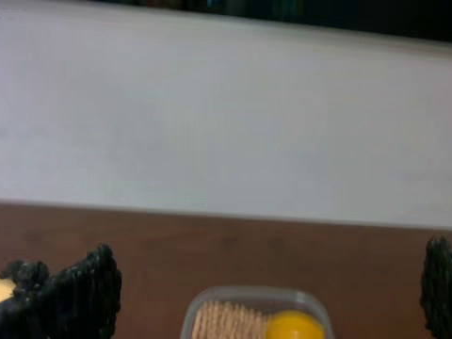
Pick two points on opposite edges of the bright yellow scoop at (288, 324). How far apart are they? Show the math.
True size: about 5.8 cm
Edges: (268, 324), (319, 324)
Size in the image = 319 - 268 = 51 px
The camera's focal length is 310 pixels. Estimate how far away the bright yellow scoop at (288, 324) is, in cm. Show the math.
Depth = focal length * true size / size in the image = 310 * 5.8 / 51 = 35.3 cm
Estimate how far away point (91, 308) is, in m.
0.083
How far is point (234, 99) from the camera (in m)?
0.565
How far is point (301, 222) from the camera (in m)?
0.668
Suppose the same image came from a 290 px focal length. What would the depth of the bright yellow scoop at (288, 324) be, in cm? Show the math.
Depth = focal length * true size / size in the image = 290 * 5.8 / 51 = 33.0 cm
